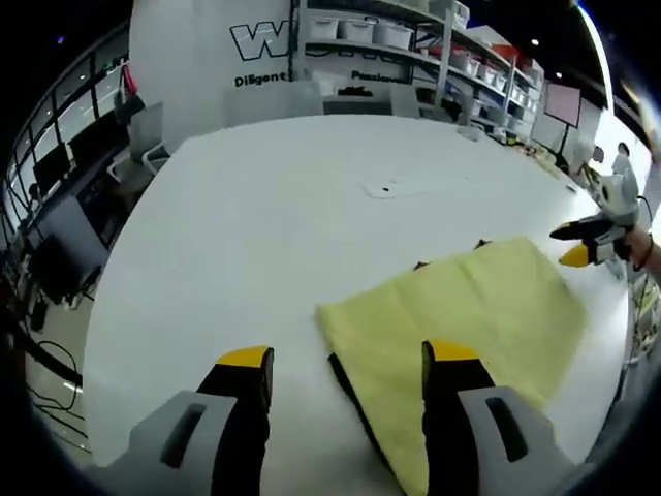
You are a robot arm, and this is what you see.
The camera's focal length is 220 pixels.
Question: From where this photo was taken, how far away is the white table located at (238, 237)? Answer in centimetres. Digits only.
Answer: 25.2

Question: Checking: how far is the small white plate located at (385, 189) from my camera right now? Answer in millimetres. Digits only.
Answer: 342

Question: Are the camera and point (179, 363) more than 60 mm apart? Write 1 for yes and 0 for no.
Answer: 1

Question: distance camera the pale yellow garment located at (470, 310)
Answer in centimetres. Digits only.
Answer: 18.5

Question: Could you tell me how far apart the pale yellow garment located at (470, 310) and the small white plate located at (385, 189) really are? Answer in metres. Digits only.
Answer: 0.229

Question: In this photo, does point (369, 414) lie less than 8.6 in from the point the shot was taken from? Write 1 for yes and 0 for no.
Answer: 1

